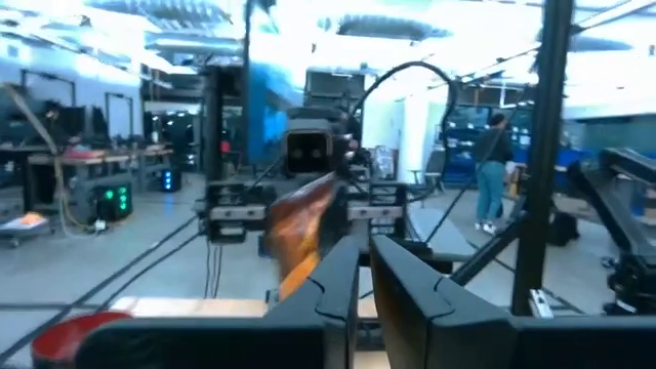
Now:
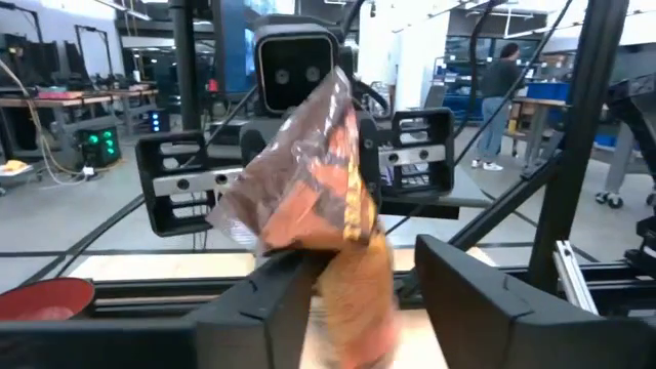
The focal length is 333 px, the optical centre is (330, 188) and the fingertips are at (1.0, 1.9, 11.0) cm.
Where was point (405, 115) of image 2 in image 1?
[376, 184]
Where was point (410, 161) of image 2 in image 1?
[375, 216]
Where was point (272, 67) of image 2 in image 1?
[292, 147]
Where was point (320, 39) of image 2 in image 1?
[322, 133]
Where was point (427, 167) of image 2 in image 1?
[394, 221]
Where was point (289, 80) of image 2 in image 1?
[302, 155]
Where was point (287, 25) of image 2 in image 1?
[303, 119]
